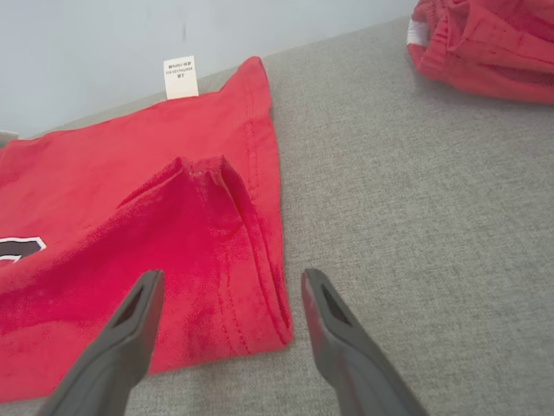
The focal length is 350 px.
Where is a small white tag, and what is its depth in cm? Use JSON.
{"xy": [180, 77], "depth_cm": 26.1}
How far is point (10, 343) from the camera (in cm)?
15.1
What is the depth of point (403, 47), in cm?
22.9
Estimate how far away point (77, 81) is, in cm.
47.3
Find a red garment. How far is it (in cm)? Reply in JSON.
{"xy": [20, 239], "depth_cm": 20.1}
